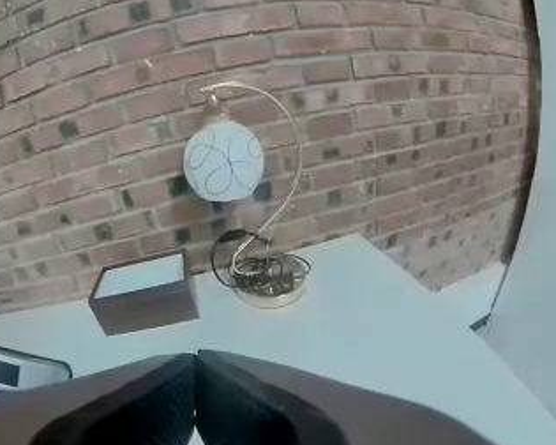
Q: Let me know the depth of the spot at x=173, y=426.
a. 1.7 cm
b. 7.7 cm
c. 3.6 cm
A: b. 7.7 cm
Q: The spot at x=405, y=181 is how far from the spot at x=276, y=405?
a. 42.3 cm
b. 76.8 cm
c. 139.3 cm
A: b. 76.8 cm
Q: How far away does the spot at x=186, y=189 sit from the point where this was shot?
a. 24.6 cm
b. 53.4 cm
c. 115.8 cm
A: b. 53.4 cm
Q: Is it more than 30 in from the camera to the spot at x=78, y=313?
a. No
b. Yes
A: a. No
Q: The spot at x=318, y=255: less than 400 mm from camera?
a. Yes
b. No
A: b. No
